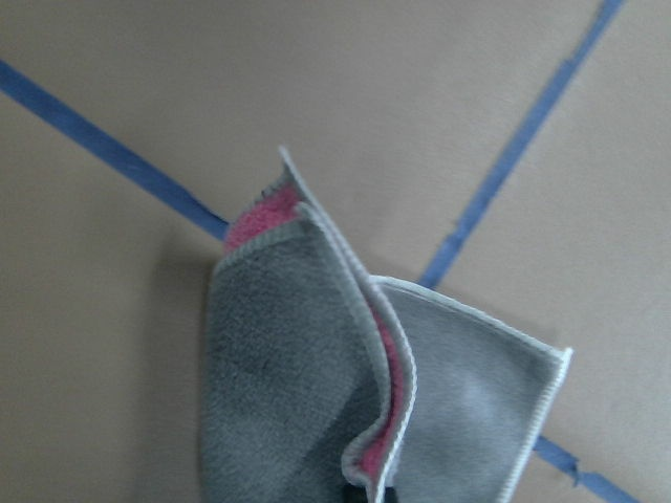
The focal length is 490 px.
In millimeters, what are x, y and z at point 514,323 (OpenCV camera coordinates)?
(91, 35, 249)

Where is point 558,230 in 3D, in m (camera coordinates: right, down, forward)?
(0.115, -0.013, 0.252)

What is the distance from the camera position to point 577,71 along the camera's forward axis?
250 millimetres

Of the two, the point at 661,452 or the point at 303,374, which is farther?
the point at 661,452

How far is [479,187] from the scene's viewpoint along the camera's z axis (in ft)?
0.79

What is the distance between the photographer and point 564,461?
26.0cm

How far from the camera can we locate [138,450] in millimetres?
208

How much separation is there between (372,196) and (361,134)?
2.9cm

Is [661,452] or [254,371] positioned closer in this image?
[254,371]

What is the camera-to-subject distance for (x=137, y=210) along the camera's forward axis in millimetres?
204

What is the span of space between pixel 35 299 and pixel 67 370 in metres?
0.03

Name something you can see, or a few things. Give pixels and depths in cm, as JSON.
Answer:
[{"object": "hanging towel", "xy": [284, 367], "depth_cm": 19.6}]

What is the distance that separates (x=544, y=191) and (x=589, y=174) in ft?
0.09

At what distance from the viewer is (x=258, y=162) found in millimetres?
217

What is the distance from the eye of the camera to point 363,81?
8.90 inches

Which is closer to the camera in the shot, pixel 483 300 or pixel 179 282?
pixel 179 282

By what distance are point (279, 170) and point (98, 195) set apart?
76 millimetres

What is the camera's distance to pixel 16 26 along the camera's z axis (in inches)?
7.54
